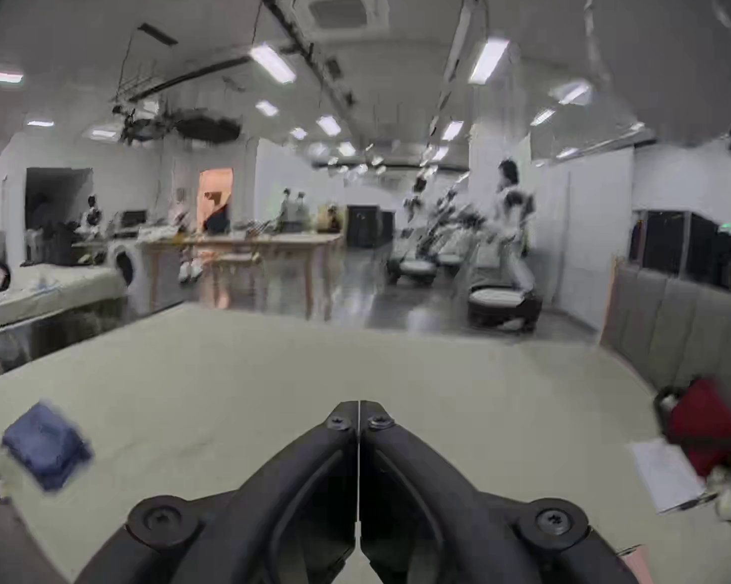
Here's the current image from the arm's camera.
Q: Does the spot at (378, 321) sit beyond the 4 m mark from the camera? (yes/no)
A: no
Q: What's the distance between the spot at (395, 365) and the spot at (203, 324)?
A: 0.81 m
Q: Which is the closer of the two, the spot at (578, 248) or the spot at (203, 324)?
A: the spot at (203, 324)
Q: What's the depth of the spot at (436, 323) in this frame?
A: 2.67 m
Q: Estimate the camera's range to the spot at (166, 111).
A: 5.13 m
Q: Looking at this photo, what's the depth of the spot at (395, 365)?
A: 0.86 m
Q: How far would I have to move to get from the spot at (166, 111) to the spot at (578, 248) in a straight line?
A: 8.91 m
